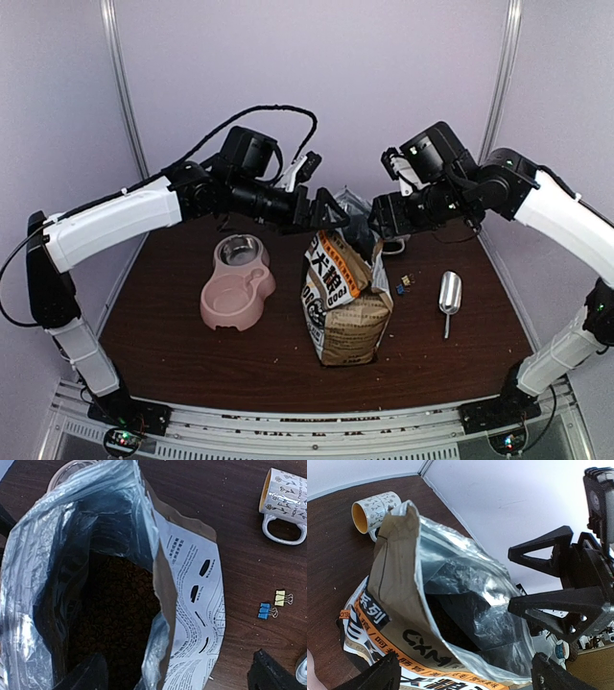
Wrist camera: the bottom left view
From the wrist camera, does the patterned mug at (296, 502) show up left or right of the gripper?
Answer: Right
